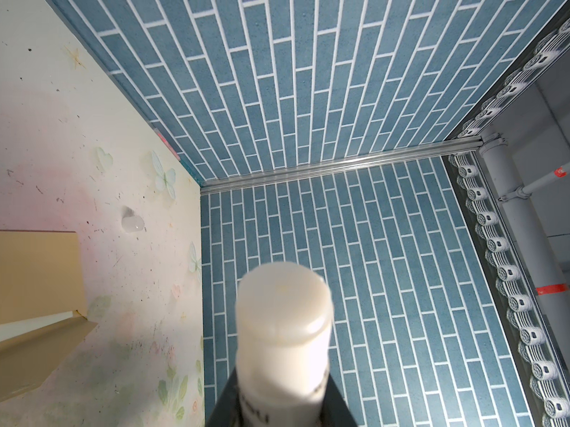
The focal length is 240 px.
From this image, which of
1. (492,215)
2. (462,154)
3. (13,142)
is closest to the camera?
(13,142)

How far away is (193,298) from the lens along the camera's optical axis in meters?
0.619

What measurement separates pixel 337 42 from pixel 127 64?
394 millimetres

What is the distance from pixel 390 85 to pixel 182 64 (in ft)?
1.495

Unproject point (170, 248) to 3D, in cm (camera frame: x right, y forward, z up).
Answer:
(-26.9, 54.8, -7.9)

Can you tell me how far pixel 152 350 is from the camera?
0.421m

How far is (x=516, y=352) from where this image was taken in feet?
2.096

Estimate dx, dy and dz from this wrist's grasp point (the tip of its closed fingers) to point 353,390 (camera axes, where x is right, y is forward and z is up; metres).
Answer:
(0.193, 0.540, -0.397)

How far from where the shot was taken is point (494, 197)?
0.783 m

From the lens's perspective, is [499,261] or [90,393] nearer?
[90,393]

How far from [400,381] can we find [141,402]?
62.8 centimetres

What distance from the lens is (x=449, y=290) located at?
696mm

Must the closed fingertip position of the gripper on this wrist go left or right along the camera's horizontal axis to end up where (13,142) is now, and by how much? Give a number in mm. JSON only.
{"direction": "left", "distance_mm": 293}

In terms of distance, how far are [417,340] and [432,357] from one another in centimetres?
5.2

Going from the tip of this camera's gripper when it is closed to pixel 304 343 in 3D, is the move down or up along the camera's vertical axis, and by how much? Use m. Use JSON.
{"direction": "up", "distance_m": 0.032}

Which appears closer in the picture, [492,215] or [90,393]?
[90,393]

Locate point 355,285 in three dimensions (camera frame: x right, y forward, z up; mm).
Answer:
(212, 718, -207)

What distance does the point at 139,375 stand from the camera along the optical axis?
37.6 cm

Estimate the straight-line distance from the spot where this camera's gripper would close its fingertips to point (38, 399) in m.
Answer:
0.316

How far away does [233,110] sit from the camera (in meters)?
0.585

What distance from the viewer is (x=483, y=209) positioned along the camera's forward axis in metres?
0.770

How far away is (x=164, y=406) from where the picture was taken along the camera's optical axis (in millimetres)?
426

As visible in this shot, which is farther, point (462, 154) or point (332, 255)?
point (462, 154)

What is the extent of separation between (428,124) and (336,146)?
26.9cm

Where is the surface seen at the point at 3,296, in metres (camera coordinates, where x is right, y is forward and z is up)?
(-0.275, 0.218, -0.075)

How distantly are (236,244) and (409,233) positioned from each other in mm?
554

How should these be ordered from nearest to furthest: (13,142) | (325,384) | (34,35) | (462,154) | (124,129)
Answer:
(325,384)
(13,142)
(34,35)
(124,129)
(462,154)
